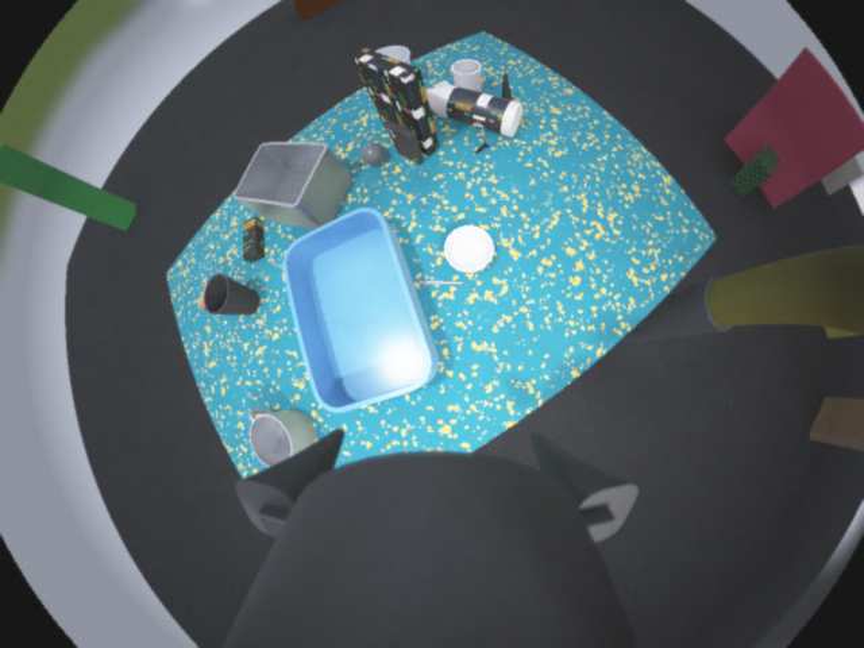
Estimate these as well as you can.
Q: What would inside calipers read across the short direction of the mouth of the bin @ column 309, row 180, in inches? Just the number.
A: 4
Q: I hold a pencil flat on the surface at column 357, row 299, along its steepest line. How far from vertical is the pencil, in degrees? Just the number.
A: 90
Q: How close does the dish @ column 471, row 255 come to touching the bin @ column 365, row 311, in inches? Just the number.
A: 2
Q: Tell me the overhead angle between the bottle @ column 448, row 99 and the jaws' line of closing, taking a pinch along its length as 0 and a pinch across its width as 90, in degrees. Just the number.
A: 27
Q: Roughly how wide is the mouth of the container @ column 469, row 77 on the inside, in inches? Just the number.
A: 2
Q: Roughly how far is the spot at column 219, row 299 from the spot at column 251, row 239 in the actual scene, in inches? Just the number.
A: 5
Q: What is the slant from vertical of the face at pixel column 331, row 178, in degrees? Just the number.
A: 0
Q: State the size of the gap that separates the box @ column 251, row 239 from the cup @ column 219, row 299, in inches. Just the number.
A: 2
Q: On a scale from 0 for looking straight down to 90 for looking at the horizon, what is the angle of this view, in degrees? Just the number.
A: 11
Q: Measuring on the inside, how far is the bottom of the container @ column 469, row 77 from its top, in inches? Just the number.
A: 3
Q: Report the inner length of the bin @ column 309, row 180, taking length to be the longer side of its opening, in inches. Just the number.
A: 6
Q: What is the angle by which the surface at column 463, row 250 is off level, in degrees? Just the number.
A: 0
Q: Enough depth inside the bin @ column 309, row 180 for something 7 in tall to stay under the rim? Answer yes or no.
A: No
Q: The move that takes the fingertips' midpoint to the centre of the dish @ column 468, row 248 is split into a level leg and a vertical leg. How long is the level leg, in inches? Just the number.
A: 7
